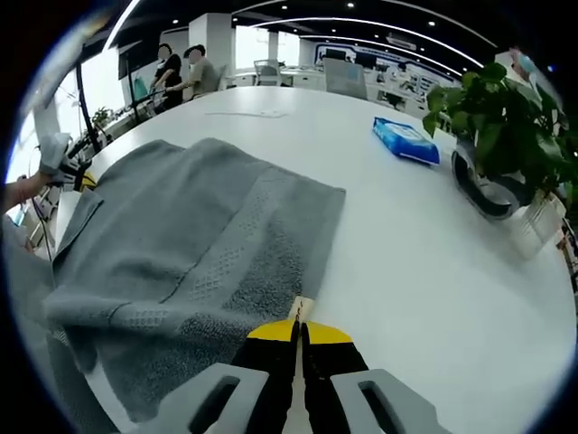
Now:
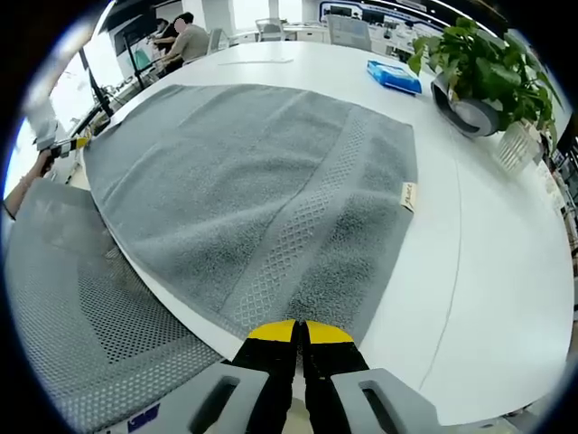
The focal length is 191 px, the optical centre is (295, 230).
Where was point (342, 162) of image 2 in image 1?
hidden
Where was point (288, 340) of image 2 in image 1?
on the gripper
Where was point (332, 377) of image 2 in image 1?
on the gripper
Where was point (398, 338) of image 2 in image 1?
out of view
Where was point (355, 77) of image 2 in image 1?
[362, 144]
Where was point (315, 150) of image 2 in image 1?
hidden
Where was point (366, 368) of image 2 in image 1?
on the gripper
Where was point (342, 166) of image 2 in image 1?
hidden
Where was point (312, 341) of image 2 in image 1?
on the gripper
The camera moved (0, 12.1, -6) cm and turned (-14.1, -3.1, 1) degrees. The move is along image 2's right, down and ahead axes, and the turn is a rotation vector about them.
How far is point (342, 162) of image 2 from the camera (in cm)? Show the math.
Same point in image 1: hidden, so can't triangulate
Depth by eye ≈ 17.7 cm
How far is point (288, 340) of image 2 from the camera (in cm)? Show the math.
Same point in image 1: it moves with the camera, so can't triangulate
Depth by eye ≈ 8.2 cm
